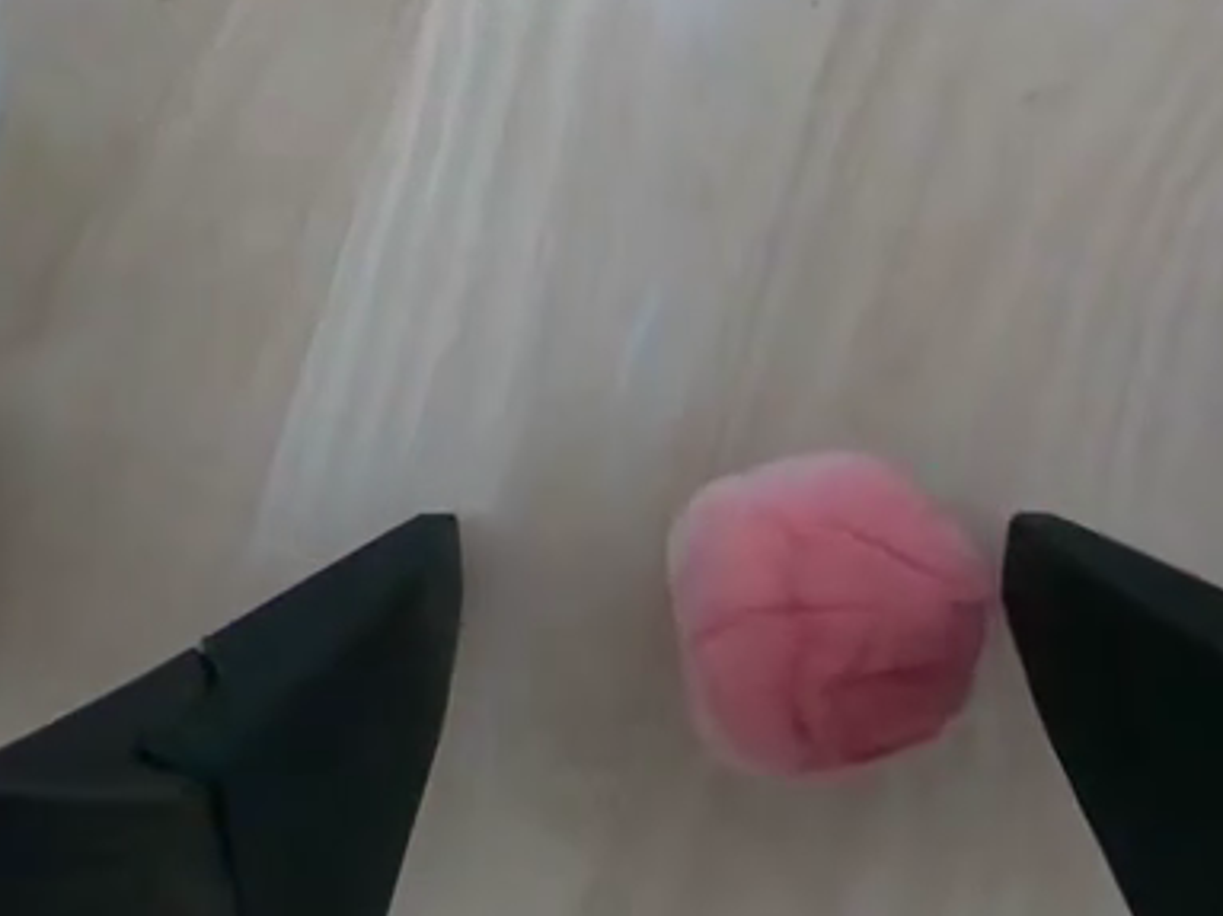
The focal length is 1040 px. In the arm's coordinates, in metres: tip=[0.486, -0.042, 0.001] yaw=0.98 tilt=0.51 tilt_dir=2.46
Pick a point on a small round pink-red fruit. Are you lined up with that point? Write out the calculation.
Small round pink-red fruit: at (831, 614)
Going straight down, the gripper lands at: (742, 568)
Gap right in the picture ≈ 0.007 m
Gap up in the picture ≈ -0.004 m
Picture right, in the arm's axes = (cos(yaw), sin(yaw)) = (cos(0.98), sin(0.98)) = (0.557, 0.830)
Picture up, in the arm's axes = (-sin(yaw), cos(yaw)) = (-0.830, 0.557)
Move = gap right · picture right + gap up · picture up = 0.007 · (0.557, 0.830) + (-0.004) · (-0.830, 0.557) = (0.007, 0.004) m
New position = tip + move = (0.486, -0.042) + (0.007, 0.004) = (0.493, -0.038) m
Length of the move = √(0.007² + 0.004²) = 0.008 m
Lined up (within 0.02 m)? 0.008 < 0.02, so yes
